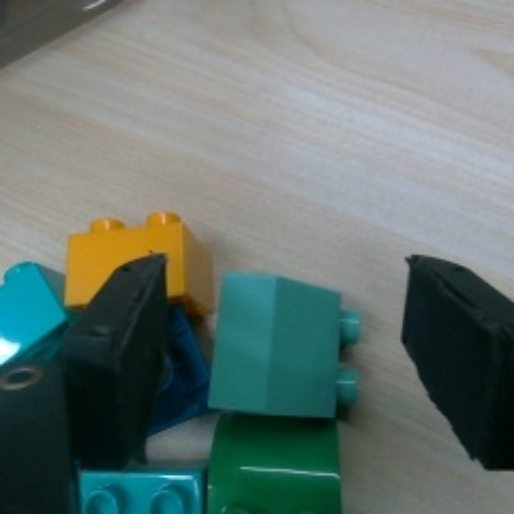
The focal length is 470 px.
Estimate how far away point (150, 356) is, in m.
0.082
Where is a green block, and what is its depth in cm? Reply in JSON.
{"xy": [275, 455], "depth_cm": 11.4}
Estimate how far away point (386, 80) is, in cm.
15.5
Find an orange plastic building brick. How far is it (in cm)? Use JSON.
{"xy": [110, 245], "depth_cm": 11.8}
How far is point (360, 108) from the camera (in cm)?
15.3
